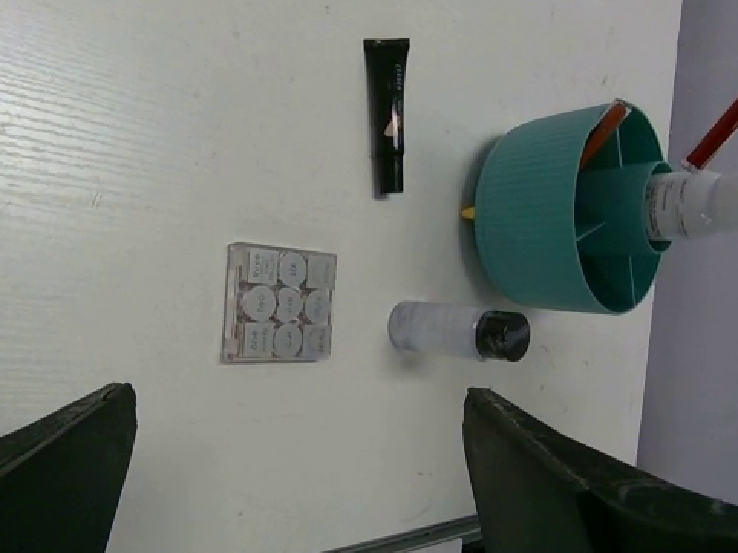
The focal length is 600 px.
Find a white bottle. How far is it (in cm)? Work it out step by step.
Location: (688, 204)
Opposite edges: (717, 173), (718, 229)
Apparent size = √((718 − 717)² + (229 − 173)²) = 56 px
Real size ≈ 3.6 cm
Distance = focal length × real size ÷ apparent size = 600 × 3.6 ÷ 56 = 38.6 cm
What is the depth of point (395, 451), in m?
0.432
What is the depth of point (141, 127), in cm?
29.5
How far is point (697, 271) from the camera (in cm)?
70.5
